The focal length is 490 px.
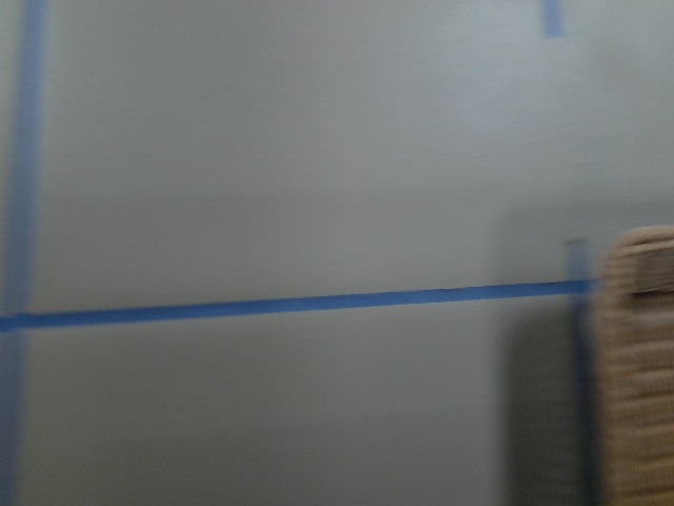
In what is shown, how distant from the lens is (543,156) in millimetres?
381

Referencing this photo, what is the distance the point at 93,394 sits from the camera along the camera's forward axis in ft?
1.068

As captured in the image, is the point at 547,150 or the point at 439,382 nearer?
the point at 439,382

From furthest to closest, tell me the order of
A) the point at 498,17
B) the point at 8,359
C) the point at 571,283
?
the point at 498,17 > the point at 571,283 > the point at 8,359

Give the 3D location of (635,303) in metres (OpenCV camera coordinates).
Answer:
(0.211, 0.033, 0.346)

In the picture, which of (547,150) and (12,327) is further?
(547,150)

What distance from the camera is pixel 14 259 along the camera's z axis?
332mm

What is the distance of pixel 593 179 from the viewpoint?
0.382 m

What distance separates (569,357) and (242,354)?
23.2cm

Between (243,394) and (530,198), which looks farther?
(530,198)

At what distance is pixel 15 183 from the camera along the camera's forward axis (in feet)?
1.113

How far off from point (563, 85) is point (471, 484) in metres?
0.312

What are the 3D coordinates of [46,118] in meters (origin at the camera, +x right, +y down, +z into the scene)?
(-0.207, -0.098, 0.347)

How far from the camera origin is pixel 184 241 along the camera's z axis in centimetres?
34.6

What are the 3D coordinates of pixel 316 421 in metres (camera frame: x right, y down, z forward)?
(-0.015, 0.114, 0.339)

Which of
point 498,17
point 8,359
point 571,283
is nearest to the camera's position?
point 8,359

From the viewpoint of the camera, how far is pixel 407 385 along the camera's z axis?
347 mm

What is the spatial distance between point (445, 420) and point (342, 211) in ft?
0.544

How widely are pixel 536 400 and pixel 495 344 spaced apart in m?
0.048

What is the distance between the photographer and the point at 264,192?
357 millimetres

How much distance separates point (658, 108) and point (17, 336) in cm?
51.2

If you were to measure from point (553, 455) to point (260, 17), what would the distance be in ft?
1.266

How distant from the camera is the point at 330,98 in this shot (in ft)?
1.220
